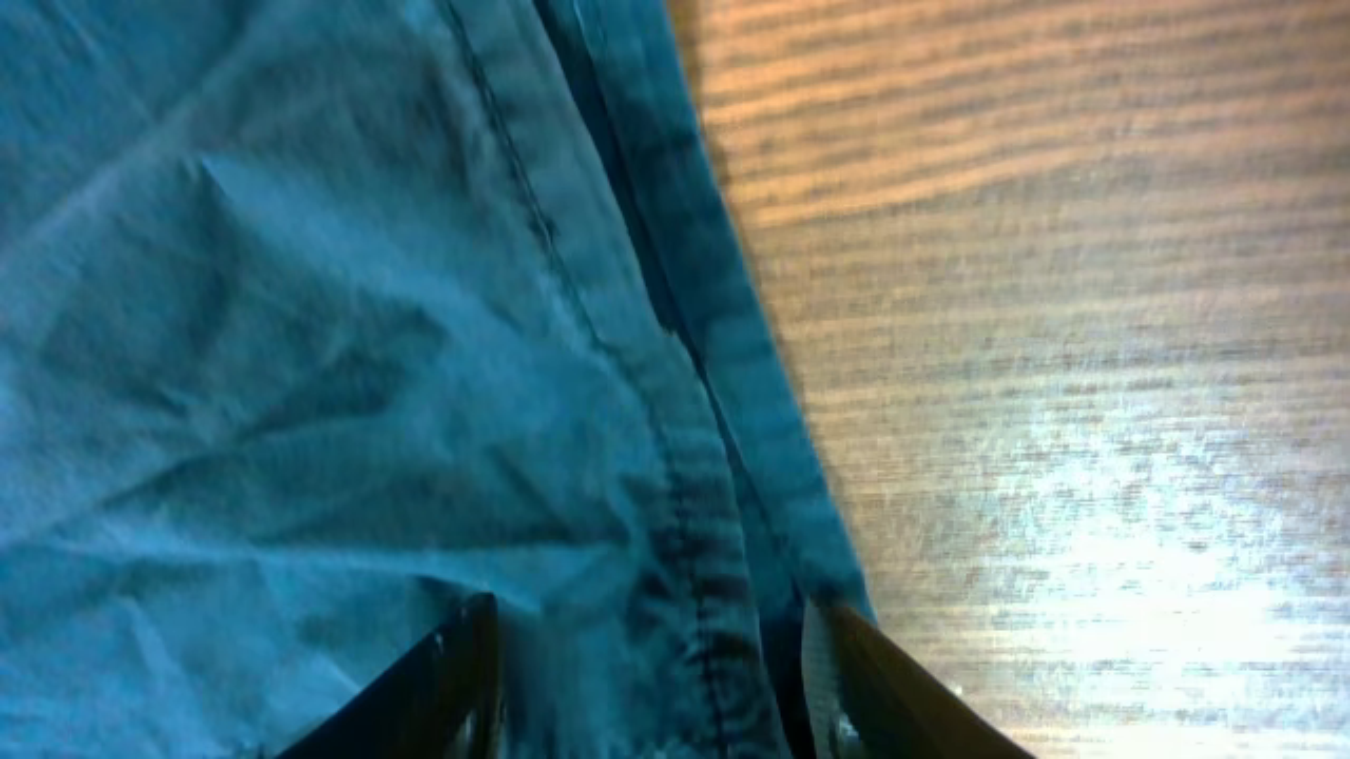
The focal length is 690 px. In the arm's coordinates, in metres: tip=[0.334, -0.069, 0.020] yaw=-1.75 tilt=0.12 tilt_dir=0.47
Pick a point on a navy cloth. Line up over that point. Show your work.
Navy cloth: pixel (395, 386)
Spot straight below the gripper: (680, 522)
Error right in the picture ≈ -0.051 m
Error up in the picture ≈ 0.023 m
Picture right, in the arm's axes = (cos(yaw), sin(yaw)) = (cos(-1.75), sin(-1.75)) = (-0.178, -0.984)
Picture up, in the arm's axes = (-sin(yaw), cos(yaw)) = (0.984, -0.178)
Move = error right × picture right + error up × picture up = -0.051 × (-0.178, -0.984) + 0.023 × (0.984, -0.178) = (0.032, 0.046) m
Goal = tip + move = (0.334, -0.069) + (0.032, 0.046) = (0.366, -0.023) m
Length of the move = √(0.032² + 0.046²) = 0.056 m
Already lined up (within 0.02 m)? 0.056 ≥ 0.02, so no
